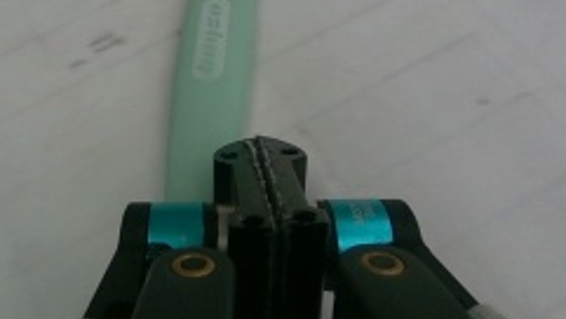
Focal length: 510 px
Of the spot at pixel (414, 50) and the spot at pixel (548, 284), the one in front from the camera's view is the spot at pixel (548, 284).
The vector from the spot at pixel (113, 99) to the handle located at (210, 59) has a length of 2.6 centimetres.
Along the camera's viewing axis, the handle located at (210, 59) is 12.2 centimetres out.
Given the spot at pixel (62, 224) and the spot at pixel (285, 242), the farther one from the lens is the spot at pixel (62, 224).
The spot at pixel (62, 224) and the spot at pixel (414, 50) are 9.2 centimetres apart.
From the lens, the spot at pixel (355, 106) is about 12.1 centimetres away.
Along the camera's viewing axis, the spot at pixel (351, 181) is 11.3 centimetres out.
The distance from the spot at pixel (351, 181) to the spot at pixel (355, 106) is 1.9 centimetres.
